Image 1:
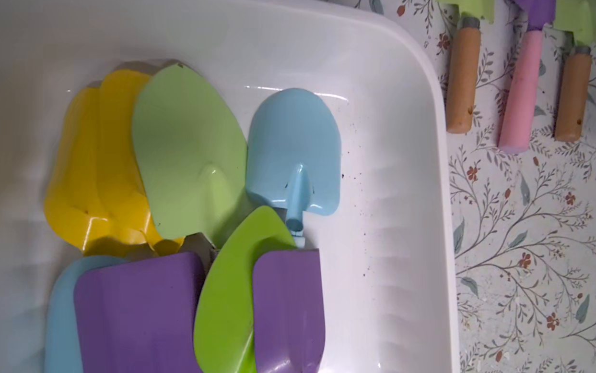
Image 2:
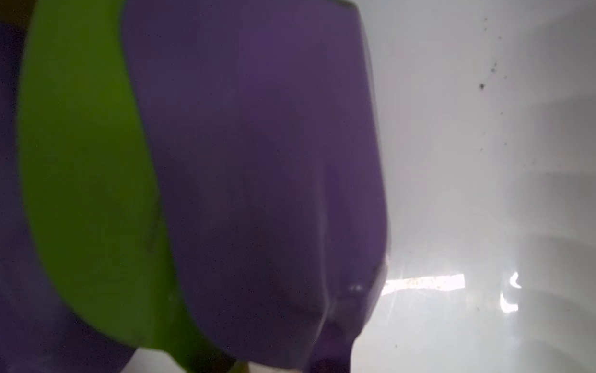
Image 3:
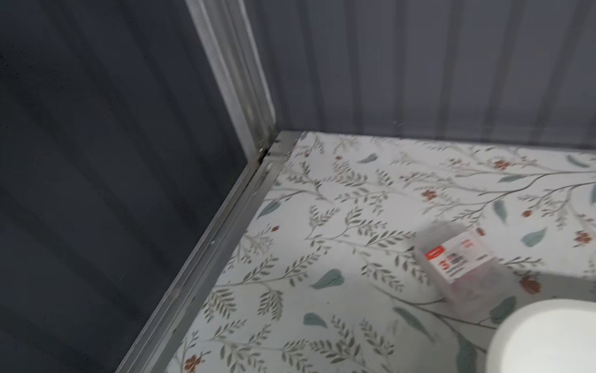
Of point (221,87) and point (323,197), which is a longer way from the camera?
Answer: point (221,87)
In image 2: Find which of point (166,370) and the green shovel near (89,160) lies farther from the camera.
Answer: point (166,370)
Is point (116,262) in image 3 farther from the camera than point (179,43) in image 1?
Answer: yes
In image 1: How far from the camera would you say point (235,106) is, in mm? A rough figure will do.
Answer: around 234 millimetres
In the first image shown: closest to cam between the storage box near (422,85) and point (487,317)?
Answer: the storage box near (422,85)
